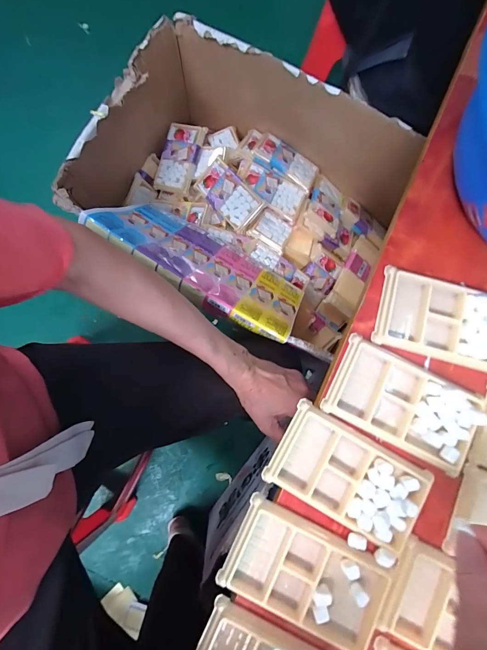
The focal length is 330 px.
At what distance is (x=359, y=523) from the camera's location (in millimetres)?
295

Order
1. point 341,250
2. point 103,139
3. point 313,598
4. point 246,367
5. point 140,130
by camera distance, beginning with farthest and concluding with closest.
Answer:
point 341,250
point 140,130
point 103,139
point 246,367
point 313,598

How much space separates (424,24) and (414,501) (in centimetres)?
66.5

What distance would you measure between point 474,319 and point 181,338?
0.301 metres

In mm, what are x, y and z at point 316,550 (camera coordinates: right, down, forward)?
(62, 197, 298)

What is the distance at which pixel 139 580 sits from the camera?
36.05 inches

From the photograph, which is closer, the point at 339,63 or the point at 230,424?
the point at 339,63

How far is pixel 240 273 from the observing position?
53.3cm

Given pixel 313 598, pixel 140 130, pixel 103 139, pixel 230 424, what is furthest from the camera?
pixel 230 424

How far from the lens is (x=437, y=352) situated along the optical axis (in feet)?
1.054

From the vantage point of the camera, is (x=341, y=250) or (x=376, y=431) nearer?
(x=376, y=431)

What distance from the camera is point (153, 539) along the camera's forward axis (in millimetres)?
929

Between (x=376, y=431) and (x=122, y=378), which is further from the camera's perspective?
(x=122, y=378)

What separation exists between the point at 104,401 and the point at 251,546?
0.258m

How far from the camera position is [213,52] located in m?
0.511

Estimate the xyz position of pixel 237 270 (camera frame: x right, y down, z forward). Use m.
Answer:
(-0.014, -0.094, 0.538)

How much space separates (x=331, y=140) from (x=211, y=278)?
342 mm

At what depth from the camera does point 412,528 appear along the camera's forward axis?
0.984 ft

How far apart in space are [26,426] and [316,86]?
0.608 m

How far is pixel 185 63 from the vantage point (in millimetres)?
544

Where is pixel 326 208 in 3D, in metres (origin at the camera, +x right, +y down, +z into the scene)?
(0.157, -0.229, 0.630)

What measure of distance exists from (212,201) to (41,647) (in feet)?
2.302

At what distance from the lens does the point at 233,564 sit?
0.291 metres
